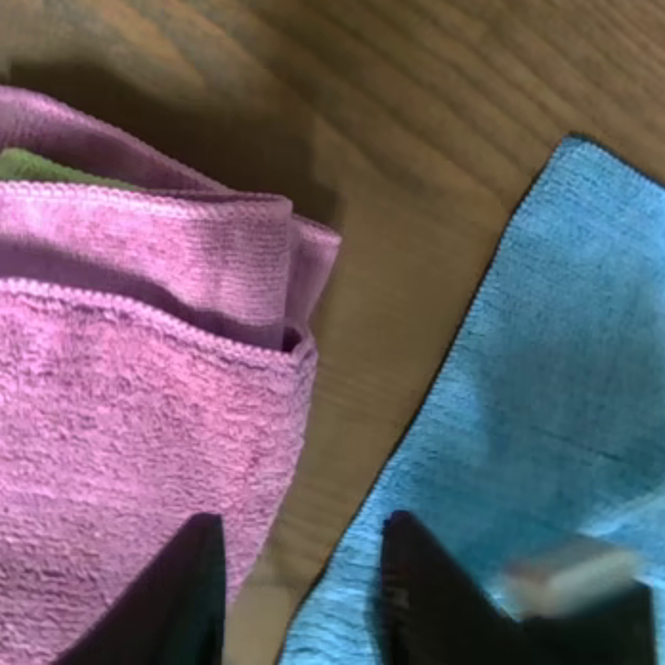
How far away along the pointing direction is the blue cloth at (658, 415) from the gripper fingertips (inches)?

7.8

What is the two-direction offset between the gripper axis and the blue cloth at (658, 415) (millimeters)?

right: 192, down: 113

